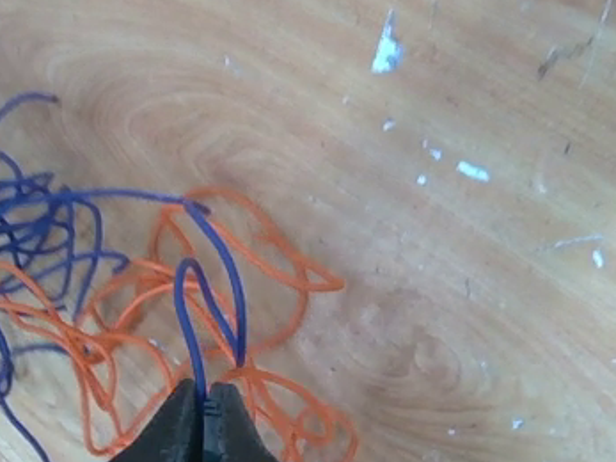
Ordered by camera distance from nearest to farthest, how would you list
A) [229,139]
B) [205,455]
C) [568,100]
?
[205,455] → [568,100] → [229,139]

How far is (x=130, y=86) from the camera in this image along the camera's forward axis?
0.245m

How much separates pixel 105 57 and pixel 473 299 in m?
0.140

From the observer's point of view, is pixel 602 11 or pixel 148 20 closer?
pixel 602 11

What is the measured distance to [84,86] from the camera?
250 millimetres

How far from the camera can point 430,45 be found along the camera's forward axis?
21.7cm

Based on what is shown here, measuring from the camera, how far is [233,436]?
0.355ft

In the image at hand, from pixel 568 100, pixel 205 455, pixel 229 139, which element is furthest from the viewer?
pixel 229 139

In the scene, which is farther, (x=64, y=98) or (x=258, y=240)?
(x=64, y=98)

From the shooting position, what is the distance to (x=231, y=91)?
0.233 m

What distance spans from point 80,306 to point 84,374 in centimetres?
2.2

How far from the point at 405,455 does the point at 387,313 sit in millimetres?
38

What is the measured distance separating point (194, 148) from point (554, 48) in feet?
0.341

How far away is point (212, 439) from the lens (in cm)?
10.8

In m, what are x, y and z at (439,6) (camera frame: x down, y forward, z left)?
(-0.061, 0.218, -0.035)

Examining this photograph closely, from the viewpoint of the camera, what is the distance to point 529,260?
0.657 ft

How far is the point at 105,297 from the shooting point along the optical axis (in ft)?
0.775

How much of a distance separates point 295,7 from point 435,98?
5.1cm

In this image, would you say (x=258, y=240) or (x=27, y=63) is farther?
(x=27, y=63)

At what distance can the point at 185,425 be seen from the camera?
11.2 cm

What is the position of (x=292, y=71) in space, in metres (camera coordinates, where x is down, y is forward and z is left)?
(-0.046, 0.228, 0.005)

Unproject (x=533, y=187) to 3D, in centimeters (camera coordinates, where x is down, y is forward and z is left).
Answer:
(-1.1, 20.3, -5.7)

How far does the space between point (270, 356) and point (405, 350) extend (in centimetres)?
3.9
